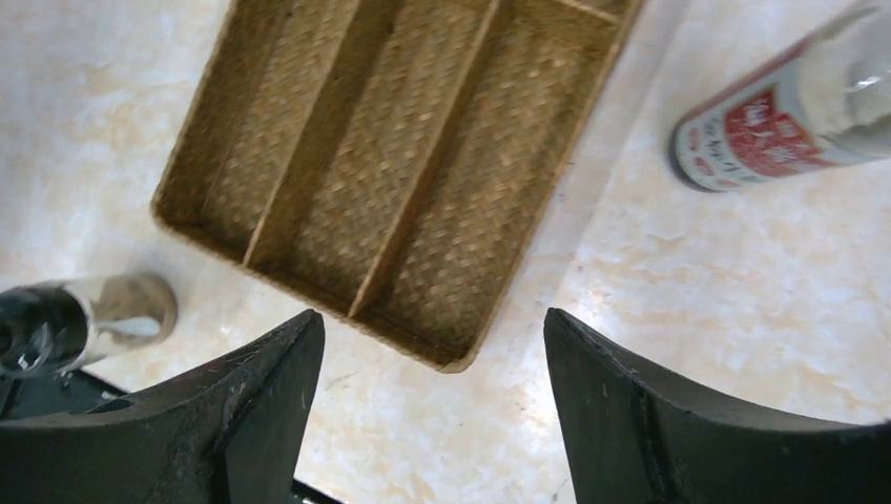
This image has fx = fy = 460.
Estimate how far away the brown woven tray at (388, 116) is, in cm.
32.9
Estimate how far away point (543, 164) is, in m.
0.347
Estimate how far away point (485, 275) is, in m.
0.355
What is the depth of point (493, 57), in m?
0.348
